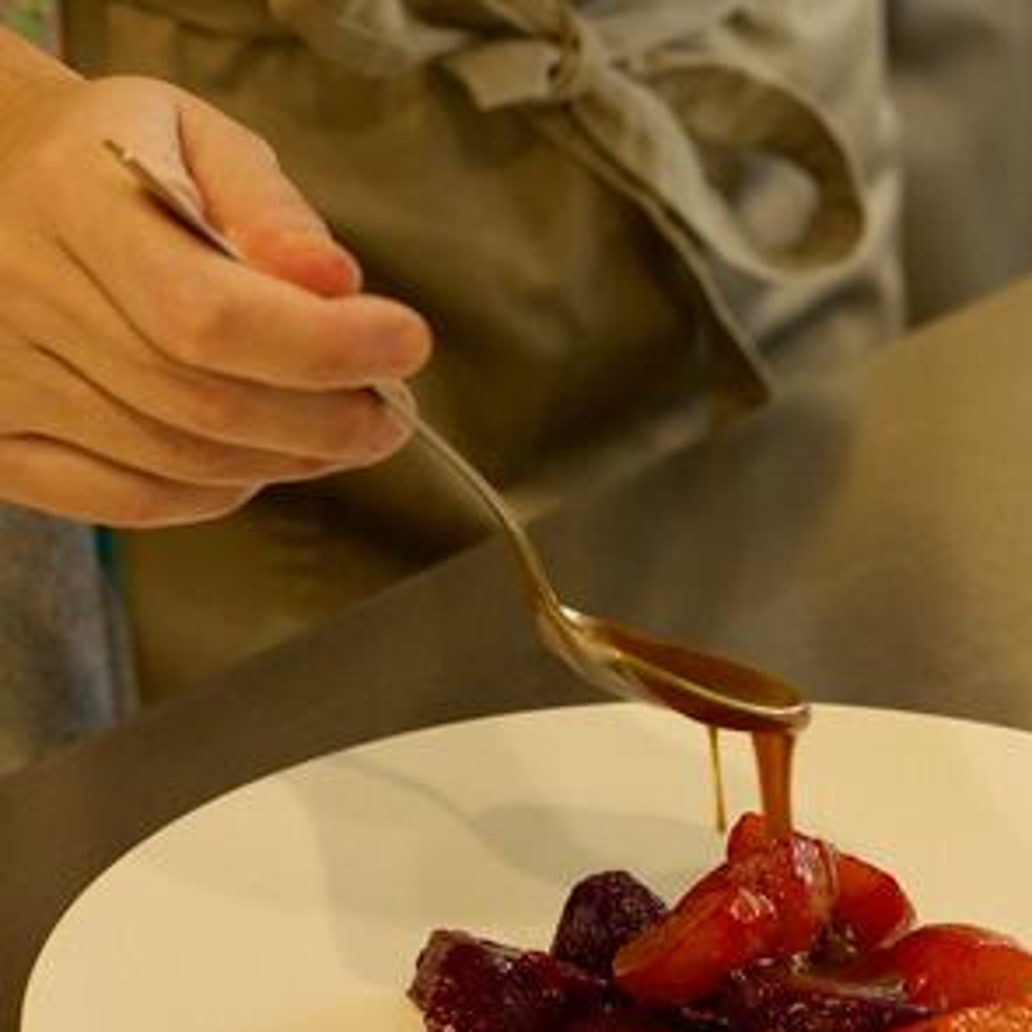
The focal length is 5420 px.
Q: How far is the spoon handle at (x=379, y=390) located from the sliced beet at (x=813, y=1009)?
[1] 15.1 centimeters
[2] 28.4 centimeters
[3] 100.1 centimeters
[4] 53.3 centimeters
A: 1
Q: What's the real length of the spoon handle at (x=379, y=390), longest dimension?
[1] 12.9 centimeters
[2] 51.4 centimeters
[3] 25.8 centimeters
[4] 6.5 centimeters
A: 1
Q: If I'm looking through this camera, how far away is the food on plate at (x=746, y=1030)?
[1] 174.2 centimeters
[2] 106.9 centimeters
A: 2
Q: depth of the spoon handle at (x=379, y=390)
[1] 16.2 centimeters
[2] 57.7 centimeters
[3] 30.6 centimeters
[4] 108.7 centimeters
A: 4
